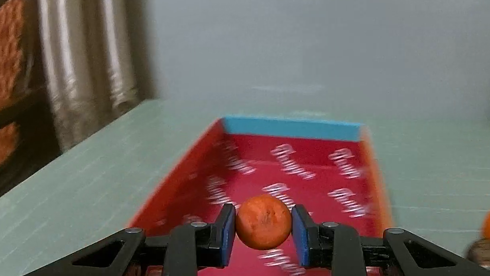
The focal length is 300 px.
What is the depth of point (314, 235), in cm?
10.4
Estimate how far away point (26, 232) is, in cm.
22.9
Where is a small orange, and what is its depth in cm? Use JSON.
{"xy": [263, 222], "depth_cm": 12.8}
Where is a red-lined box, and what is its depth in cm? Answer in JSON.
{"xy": [304, 167], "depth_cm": 34.2}
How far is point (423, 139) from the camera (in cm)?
40.2
